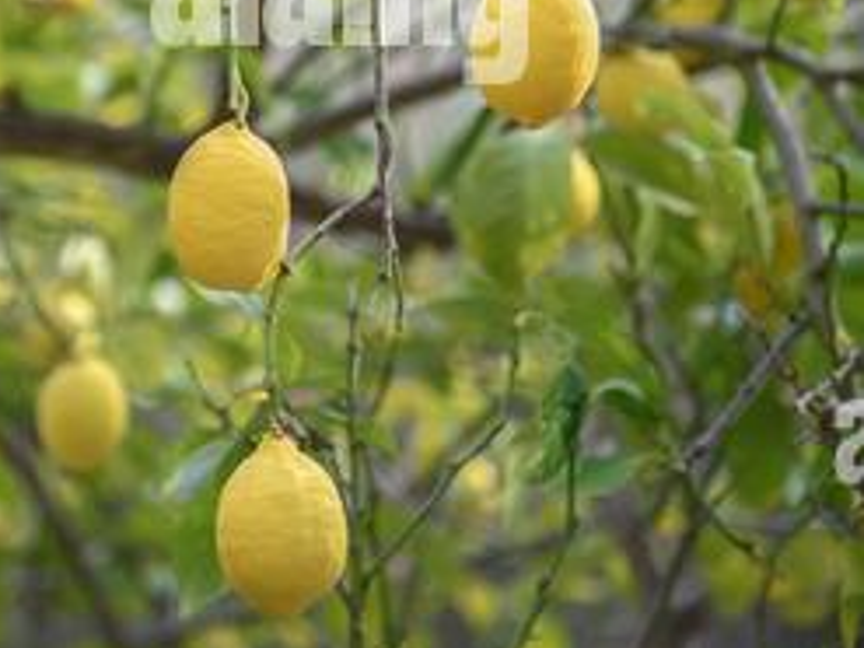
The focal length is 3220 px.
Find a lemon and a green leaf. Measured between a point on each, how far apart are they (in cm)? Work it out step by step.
Lemon: pixel (281, 530), depth ≈ 128.7 cm
Green leaf: pixel (561, 425), depth ≈ 144.3 cm
Difference in the image plane ≈ 12.5 cm
Depth difference = 144.3 - 128.7 = 15.6 cm
Total distance = √(difference in the image plane² + depth difference²) = √(12.5² + 15.6²) = 20.0 cm
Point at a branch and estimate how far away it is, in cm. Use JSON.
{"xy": [64, 148], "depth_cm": 193.6}
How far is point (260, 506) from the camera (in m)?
1.294
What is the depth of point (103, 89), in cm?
220.4
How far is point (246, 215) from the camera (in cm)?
129.0
